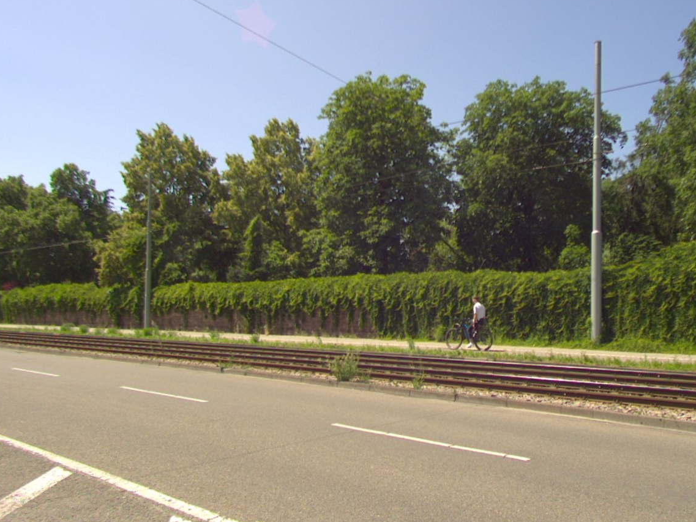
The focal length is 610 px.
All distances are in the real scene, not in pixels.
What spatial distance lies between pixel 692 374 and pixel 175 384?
11710 mm

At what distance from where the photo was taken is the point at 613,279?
2041cm

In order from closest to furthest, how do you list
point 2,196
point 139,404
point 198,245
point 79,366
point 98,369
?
point 139,404 < point 98,369 < point 79,366 < point 198,245 < point 2,196

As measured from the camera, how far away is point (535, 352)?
20082 millimetres

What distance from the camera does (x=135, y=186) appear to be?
48.4m

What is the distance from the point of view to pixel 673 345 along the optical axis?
18731 millimetres

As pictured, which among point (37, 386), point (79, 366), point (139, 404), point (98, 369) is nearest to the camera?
point (139, 404)

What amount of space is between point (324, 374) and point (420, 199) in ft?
62.0

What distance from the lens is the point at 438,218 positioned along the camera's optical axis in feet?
110

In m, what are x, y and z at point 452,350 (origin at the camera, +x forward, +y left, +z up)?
(21.55, -3.75, -3.14)

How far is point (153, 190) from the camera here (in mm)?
52946

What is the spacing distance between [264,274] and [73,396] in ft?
88.8

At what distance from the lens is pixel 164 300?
4142cm

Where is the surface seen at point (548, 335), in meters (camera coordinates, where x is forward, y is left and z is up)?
(21.91, -7.40, -2.66)

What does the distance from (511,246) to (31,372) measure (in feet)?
77.9

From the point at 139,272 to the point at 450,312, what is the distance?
27.0m

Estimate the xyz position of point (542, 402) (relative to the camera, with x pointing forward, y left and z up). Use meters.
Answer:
(9.52, -3.13, -2.21)

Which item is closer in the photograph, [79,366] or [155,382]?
[155,382]

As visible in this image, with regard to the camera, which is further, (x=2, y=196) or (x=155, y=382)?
(x=2, y=196)

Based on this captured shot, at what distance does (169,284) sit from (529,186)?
25632 millimetres

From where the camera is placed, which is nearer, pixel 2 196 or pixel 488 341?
pixel 488 341

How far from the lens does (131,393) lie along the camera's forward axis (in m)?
11.5

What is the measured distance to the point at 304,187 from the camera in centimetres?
4542
